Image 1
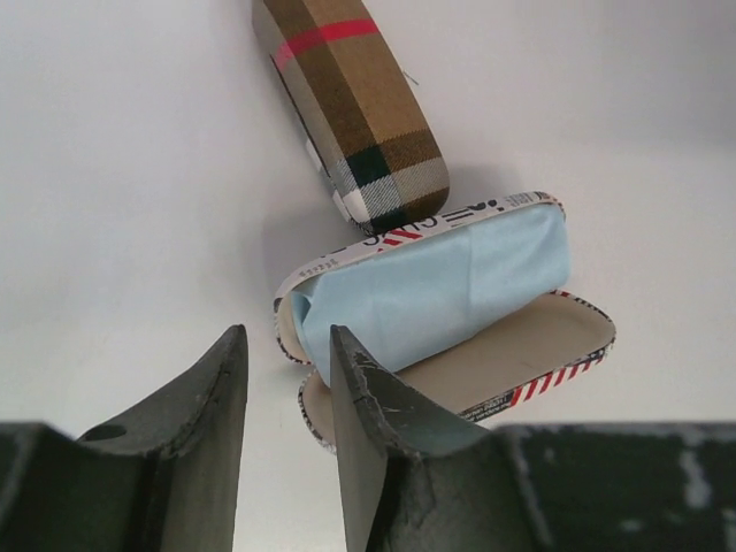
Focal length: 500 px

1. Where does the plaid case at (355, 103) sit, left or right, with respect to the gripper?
Right, judging by the image.
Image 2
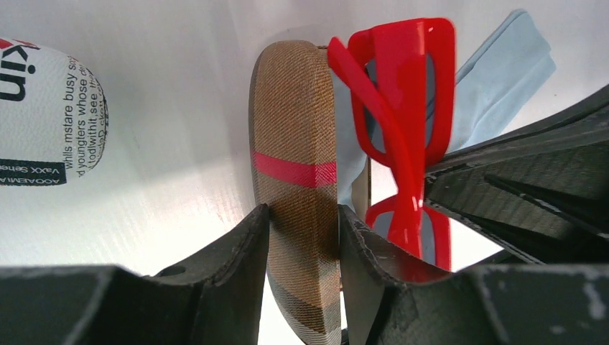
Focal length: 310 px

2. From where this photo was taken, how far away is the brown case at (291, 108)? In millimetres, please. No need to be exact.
Maybe 125 millimetres.
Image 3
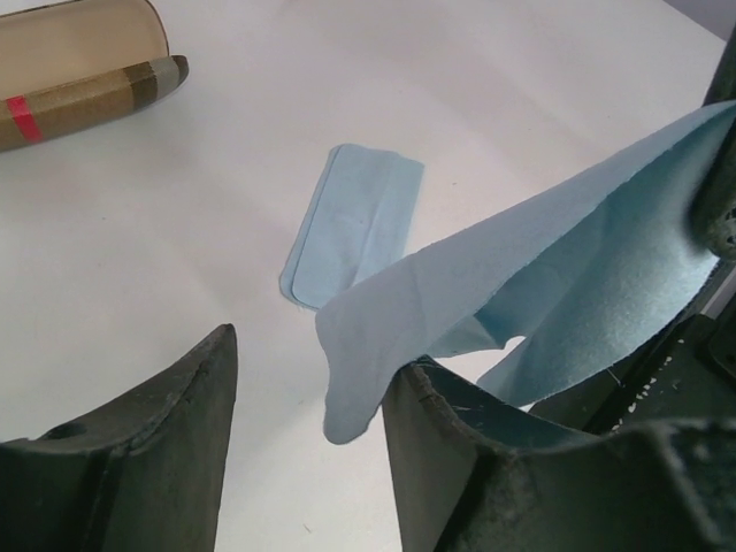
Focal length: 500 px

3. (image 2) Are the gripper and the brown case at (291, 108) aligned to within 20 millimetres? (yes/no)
No.
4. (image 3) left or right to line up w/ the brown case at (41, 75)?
Hmm, left.
